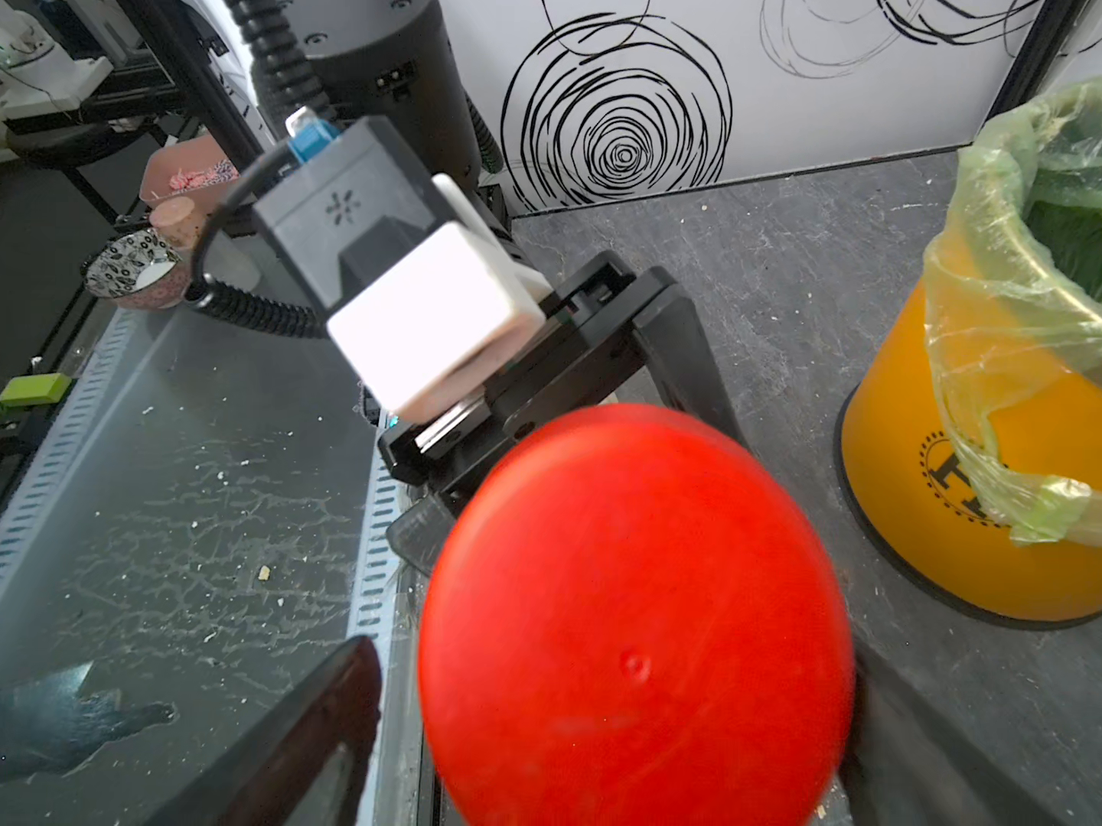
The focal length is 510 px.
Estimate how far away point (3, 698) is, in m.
0.42
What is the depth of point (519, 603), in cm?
7.0
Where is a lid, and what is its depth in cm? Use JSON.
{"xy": [635, 616], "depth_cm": 7.0}
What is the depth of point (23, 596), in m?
0.46
